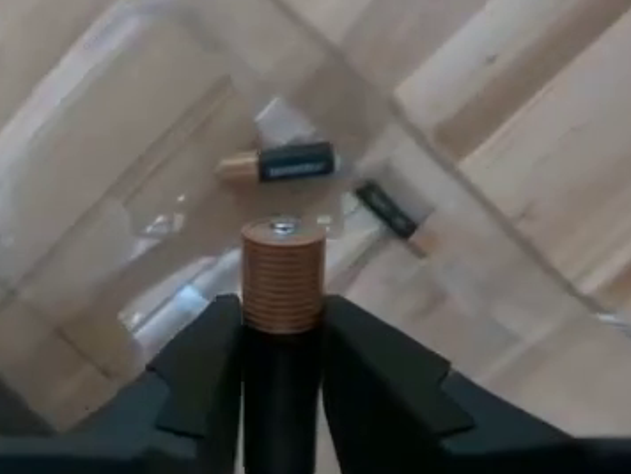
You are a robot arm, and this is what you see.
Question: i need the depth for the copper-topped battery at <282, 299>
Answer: 9.0 cm

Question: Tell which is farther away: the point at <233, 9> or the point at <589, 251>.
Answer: The point at <589, 251>

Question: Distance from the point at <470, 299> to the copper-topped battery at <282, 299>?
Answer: 20.7 cm

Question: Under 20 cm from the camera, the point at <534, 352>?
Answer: No

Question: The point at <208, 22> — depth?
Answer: 24.6 cm

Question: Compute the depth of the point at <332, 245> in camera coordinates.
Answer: 26.7 cm

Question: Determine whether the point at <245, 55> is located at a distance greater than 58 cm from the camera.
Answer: No

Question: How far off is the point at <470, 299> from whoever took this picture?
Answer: 28.2 cm

